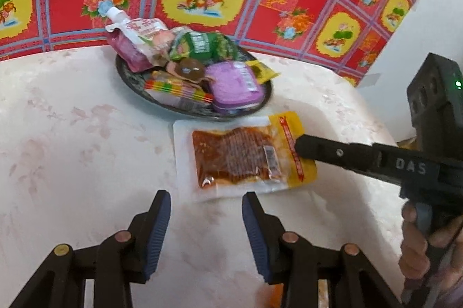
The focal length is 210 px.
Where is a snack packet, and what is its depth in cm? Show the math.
Pixel: (237, 157)
Opposite edges: (175, 162), (294, 150)
Span in the image = sqrt((294 - 175)^2 + (162 - 150)^2) = 120 px
True span ≈ 9.8 cm
Depth = focal length * true span / span in the image = 210 * 9.8 / 120 = 17.1 cm
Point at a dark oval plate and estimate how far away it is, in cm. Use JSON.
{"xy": [136, 78], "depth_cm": 19.4}
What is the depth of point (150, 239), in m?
0.08
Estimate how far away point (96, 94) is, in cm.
18.0
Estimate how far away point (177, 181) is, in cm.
15.1
